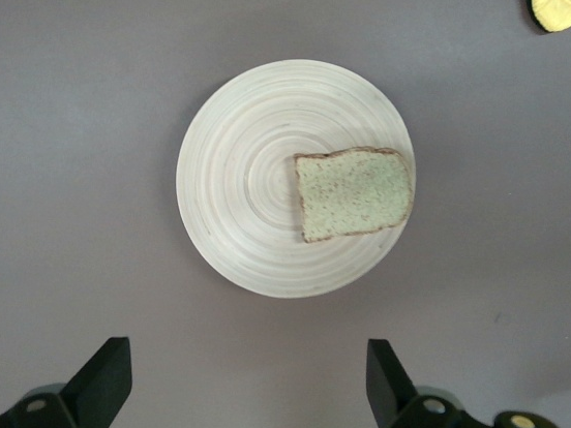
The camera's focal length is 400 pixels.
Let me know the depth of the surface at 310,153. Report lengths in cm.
52.3 cm
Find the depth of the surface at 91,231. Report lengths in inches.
20.1 in
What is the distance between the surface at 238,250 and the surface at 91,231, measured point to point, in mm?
192 mm
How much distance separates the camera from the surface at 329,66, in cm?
48.4 cm
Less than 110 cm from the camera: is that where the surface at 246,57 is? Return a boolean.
true
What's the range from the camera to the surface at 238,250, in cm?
53.1 cm
